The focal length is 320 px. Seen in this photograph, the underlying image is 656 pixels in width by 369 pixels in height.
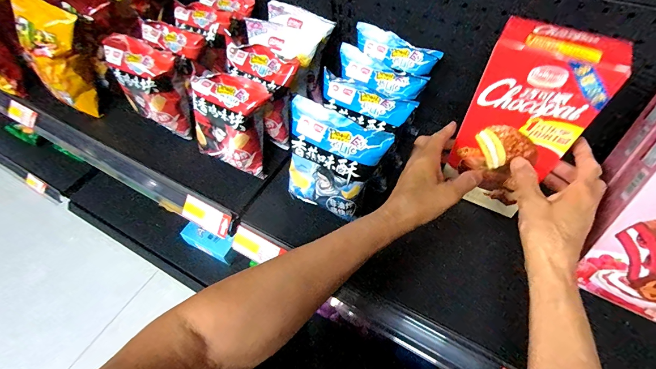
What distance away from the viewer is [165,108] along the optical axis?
547mm

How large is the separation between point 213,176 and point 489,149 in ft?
2.56

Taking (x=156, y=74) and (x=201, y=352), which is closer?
(x=201, y=352)

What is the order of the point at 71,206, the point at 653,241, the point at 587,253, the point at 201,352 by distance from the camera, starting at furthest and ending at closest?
the point at 71,206 > the point at 587,253 > the point at 653,241 > the point at 201,352

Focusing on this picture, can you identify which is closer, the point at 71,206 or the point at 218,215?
the point at 218,215

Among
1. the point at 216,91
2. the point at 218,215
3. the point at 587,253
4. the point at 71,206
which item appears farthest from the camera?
the point at 71,206

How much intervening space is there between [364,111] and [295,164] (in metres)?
0.12

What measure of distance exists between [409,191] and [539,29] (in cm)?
21.4

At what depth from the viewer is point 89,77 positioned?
62.9 cm

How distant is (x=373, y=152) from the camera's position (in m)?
0.39

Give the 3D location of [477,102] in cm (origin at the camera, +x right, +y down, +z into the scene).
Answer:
(17.8, -9.7, 37.8)

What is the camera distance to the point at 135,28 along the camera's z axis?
664 mm

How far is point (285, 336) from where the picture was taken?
0.32 meters

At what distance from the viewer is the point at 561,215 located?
0.31 metres

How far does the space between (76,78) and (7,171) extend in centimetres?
69.4

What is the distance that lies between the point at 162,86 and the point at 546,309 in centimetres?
60.2

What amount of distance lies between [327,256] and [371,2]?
0.40 metres

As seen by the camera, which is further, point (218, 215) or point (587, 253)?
point (218, 215)

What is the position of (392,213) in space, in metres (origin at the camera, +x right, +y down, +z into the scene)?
(0.070, 0.032, 0.344)

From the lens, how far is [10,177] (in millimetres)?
996

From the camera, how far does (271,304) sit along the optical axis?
30.6 cm

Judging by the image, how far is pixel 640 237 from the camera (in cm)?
34.5

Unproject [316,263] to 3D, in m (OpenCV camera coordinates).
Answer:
(-0.011, 0.080, 0.323)
